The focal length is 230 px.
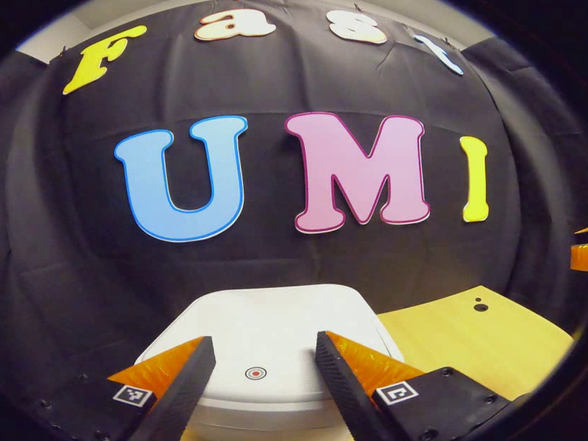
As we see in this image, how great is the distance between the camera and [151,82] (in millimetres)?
387

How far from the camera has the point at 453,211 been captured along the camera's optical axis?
1.803ft

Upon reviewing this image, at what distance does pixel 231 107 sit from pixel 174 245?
393mm

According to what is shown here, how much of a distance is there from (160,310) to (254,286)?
31.0cm

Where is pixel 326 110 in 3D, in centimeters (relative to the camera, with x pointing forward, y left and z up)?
(46.8, -8.3, 29.0)

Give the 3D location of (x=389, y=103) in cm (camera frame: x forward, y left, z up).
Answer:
(47.6, -25.3, 34.0)

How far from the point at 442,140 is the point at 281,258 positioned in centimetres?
58.1

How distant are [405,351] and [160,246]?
67.8cm

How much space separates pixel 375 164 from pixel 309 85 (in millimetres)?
265

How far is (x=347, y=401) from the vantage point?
0.215 feet

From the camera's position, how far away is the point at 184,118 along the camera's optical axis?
42.8 centimetres

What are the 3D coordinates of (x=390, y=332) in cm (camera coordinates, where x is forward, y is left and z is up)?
(51.3, -27.5, -33.6)

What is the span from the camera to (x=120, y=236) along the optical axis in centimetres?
46.8

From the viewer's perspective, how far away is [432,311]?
0.566 metres

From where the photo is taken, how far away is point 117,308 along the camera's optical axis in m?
0.516

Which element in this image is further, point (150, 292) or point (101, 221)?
point (150, 292)

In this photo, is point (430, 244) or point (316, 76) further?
point (430, 244)

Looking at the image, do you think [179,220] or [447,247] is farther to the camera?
[447,247]

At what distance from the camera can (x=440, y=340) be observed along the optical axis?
420 mm

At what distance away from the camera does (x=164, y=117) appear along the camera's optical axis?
41.8cm

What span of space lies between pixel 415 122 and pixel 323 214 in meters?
0.379
